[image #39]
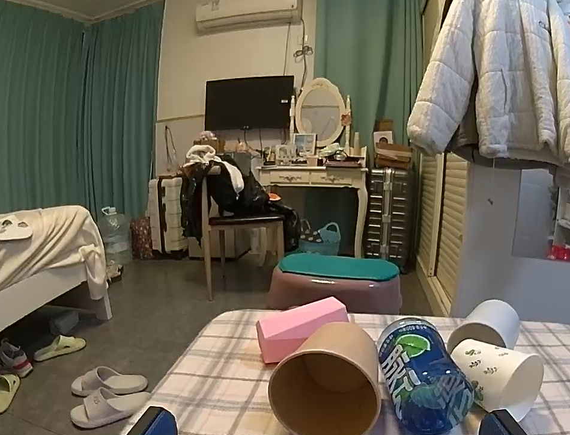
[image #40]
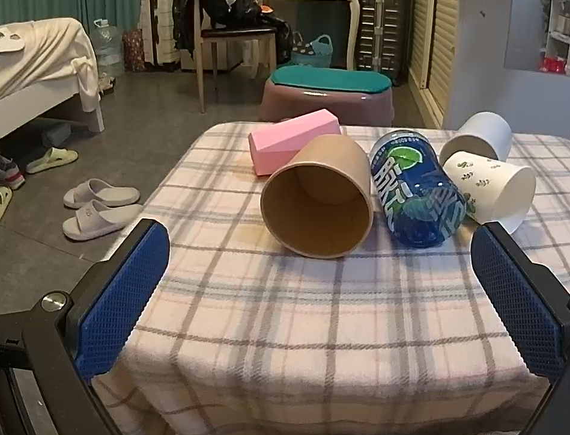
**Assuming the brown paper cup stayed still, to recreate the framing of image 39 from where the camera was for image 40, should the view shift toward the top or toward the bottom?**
Toward the top

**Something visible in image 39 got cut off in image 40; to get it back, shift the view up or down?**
Up

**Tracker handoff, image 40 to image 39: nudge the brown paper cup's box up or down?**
Down

